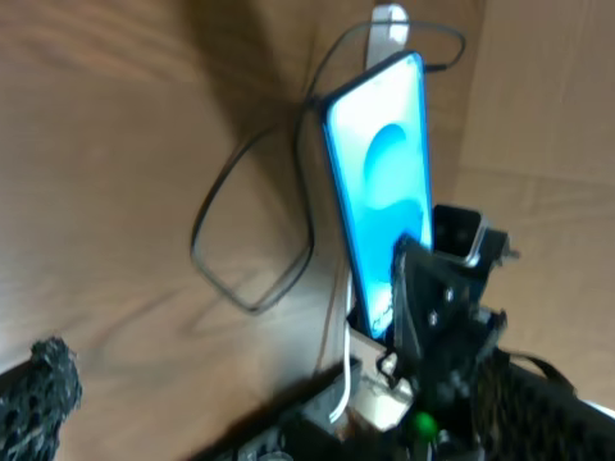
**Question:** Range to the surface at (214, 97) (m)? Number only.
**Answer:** 0.368

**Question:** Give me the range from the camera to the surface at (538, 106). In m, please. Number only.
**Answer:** 0.837

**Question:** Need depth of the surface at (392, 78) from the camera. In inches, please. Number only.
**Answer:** 8.2

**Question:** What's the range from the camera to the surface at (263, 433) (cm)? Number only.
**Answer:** 50.8

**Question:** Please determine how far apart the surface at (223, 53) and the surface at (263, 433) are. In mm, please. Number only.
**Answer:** 433

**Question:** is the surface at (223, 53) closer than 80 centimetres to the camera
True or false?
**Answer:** true

